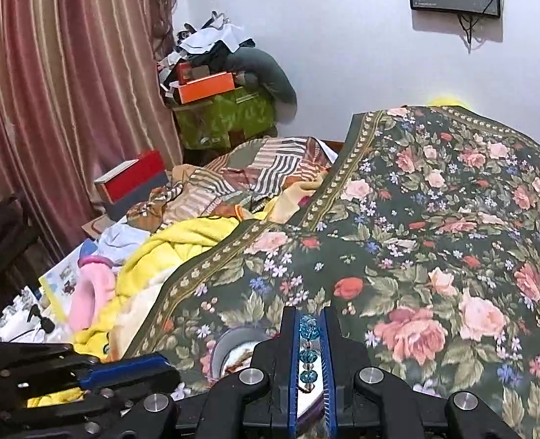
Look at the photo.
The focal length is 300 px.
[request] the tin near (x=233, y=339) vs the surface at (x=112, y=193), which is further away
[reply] The surface at (x=112, y=193).
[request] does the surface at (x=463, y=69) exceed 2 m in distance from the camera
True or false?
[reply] False.
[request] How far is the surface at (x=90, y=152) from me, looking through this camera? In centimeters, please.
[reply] 148.4 cm.
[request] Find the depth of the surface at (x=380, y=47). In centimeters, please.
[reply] 121.1 cm.
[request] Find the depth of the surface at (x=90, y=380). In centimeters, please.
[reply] 13.3 cm.
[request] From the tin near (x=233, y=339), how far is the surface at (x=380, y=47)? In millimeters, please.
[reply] 1442 mm.
